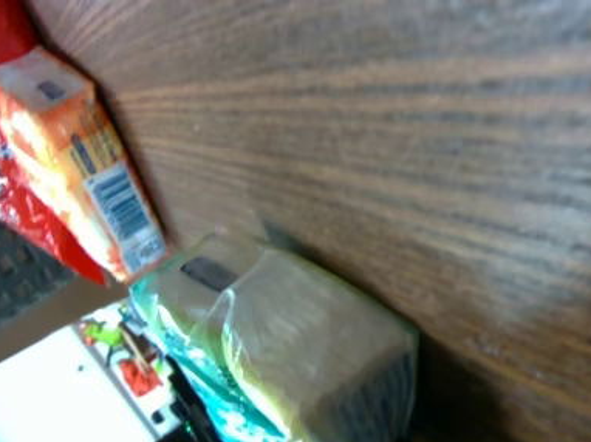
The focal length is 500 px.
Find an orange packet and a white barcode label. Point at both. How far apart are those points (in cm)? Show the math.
Orange packet: pixel (51, 118), depth ~ 15.1 cm
White barcode label: pixel (110, 186), depth ~ 17.3 cm
Difference in the image plane ~ 1.8 cm
Depth difference = 17.3 - 15.1 = 2.2 cm
Total distance = sqrt(difference in the image plane**2 + depth difference**2) = sqrt(1.8**2 + 2.2**2) = 2.8 cm
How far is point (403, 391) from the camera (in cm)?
7.6
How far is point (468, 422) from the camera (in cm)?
7.6
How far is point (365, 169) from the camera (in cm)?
6.2
